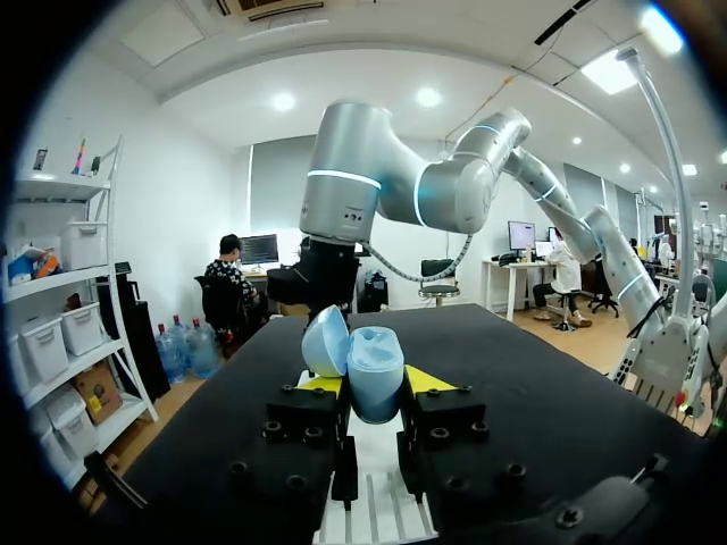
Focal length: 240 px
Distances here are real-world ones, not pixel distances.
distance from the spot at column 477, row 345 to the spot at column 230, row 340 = 2.02 m
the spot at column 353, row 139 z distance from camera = 0.24 m
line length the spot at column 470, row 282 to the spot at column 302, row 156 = 2.69 m
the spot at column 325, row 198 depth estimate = 0.26 m
